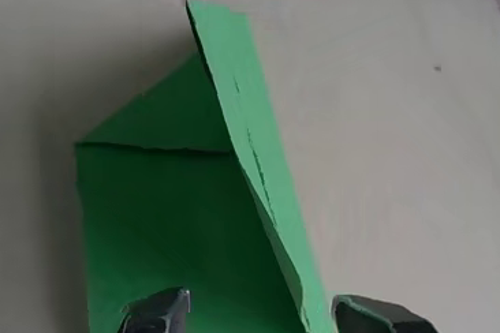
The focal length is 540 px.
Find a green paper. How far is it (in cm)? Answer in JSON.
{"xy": [185, 184], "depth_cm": 16.4}
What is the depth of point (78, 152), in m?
0.158
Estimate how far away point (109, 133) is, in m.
0.164
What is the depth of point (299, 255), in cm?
15.8
